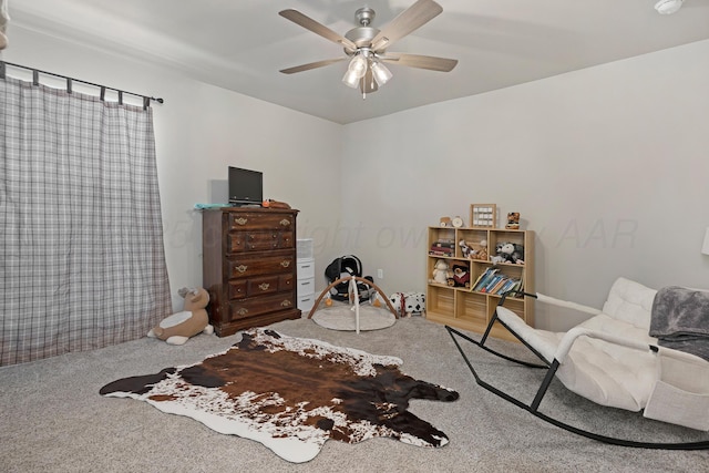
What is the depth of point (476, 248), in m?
3.80
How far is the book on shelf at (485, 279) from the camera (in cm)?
364.6
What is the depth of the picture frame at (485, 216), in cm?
382.2
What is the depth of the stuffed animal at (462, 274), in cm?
389.5
